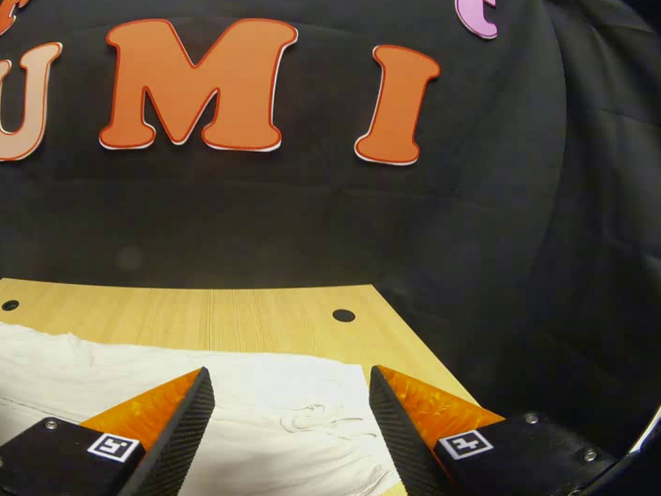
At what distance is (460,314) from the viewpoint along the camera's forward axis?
0.820 metres

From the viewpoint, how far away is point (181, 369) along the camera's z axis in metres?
0.424

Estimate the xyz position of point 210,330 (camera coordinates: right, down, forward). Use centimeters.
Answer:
(-24.1, 19.5, 56.3)

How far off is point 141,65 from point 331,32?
334mm

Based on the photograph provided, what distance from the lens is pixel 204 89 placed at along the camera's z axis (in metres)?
0.403

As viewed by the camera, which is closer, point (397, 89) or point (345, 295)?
point (397, 89)

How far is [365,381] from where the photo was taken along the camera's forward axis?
485 millimetres

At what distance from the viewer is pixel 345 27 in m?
0.400

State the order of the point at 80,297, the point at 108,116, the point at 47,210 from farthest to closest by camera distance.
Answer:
the point at 80,297, the point at 47,210, the point at 108,116

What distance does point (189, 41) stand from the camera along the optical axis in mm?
344

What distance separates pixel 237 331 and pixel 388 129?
54.8cm

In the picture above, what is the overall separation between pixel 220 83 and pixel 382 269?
1.985 feet

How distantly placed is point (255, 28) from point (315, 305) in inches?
26.83

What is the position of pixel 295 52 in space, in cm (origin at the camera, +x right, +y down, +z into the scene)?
(-4.5, -37.6, 40.9)

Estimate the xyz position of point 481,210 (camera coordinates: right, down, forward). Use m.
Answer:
(0.408, -0.109, 0.733)

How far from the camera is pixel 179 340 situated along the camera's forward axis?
0.510 meters

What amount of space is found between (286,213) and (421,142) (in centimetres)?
33.0

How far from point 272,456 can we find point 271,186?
514mm

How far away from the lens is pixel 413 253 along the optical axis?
76.4cm

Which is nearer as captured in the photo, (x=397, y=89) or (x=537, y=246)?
(x=397, y=89)

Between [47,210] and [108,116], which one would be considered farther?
[47,210]

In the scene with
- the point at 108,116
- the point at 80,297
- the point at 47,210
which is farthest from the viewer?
the point at 80,297

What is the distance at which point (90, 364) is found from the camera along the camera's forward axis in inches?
14.09
